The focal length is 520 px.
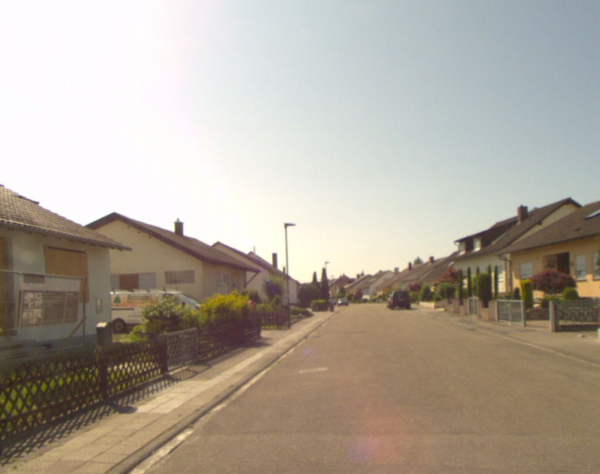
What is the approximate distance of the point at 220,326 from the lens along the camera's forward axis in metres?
17.1

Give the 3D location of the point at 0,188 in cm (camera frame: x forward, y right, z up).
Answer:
(1957, -1128, 173)

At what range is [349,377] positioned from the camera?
10345mm

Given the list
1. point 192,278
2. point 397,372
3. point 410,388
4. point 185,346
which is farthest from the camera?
point 192,278

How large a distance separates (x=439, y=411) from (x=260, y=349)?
31.6ft

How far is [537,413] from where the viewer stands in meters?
7.01

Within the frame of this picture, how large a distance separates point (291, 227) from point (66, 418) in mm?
19152

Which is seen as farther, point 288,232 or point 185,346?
point 288,232

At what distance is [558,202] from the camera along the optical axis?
47881mm

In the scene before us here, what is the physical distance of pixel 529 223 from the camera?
47324 millimetres

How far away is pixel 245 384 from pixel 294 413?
109 inches

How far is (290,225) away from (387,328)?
6754 mm

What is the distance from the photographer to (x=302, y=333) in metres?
22.8

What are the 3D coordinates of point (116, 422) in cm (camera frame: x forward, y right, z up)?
(692, -258, -258)

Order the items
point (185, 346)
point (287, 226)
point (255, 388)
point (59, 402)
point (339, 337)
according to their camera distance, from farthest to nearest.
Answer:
point (287, 226)
point (339, 337)
point (185, 346)
point (255, 388)
point (59, 402)

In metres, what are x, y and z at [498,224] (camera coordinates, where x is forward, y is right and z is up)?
(58.83, 21.64, 1.12)

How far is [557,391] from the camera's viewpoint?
8.45 m

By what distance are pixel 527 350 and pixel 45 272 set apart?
13.6 m

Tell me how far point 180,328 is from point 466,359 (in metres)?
7.25

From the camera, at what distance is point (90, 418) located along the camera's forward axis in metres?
7.13

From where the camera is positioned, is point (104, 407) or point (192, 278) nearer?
point (104, 407)

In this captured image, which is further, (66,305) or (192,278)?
(192,278)

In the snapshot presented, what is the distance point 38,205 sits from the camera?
19.6 metres
